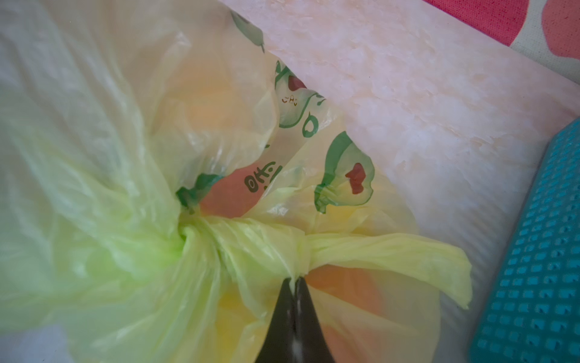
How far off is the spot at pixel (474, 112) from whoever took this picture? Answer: 27.4 centimeters.
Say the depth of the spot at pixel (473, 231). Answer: 21.5 centimeters.
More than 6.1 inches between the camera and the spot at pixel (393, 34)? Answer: Yes.
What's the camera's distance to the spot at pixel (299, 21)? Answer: 31.6 centimeters.
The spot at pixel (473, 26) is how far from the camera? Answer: 36.9 centimeters.
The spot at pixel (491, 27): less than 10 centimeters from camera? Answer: No.
